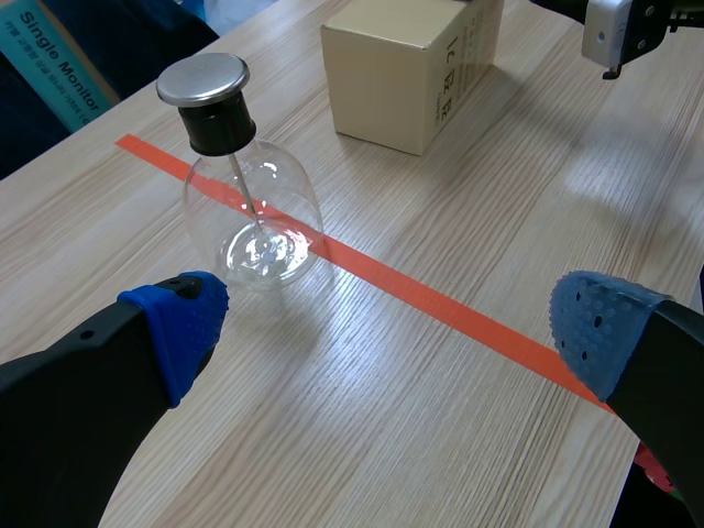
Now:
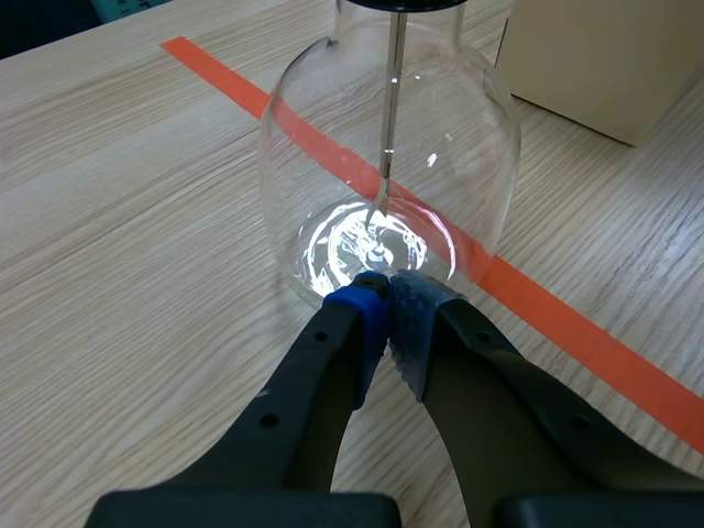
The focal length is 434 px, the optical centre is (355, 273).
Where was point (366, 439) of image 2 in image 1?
[269, 346]
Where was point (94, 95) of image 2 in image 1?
[79, 188]
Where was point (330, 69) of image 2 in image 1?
[204, 177]
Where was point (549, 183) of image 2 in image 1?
[368, 189]
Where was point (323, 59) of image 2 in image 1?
[201, 172]
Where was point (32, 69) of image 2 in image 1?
[33, 179]
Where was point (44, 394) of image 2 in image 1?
hidden
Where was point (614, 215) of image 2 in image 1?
[404, 201]
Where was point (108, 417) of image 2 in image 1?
hidden
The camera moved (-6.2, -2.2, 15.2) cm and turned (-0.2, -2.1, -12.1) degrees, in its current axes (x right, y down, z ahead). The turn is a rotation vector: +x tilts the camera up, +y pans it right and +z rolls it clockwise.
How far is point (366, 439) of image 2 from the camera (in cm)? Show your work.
In image 1: (269, 346)
Lens distortion: small
Corrected for the turn = (269, 346) rotated by (0.2, 2.1, 12.1) degrees = (272, 326)
Shift in y = 326 - 439 = -113 px
Pixels from centre = 326 - 273 = 53 px
Depth = (focal length * move down - pixels from centre * move ahead) / shift = (434 * (-2.2) - 53 * 15.2) / (-113) = (-954.8 - 805.6) / (-113) = -1760.4 / (-113) = 15.6 cm
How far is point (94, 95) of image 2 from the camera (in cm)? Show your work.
In image 1: (79, 188)
Lens distortion: small
Corrected for the turn = (79, 188) rotated by (0.2, 2.1, 12.1) degrees = (124, 135)
Shift in y = 135 - 95 = 40 px
Pixels from centre = 135 - 273 = -138 px
Depth = (focal length * move down - pixels from centre * move ahead) / shift = (434 * (-2.2) - (-138) * 15.2) / 40 = (-954.8 - (-2097.6)) / 40 = 1142.8 / 40 = 28.6 cm
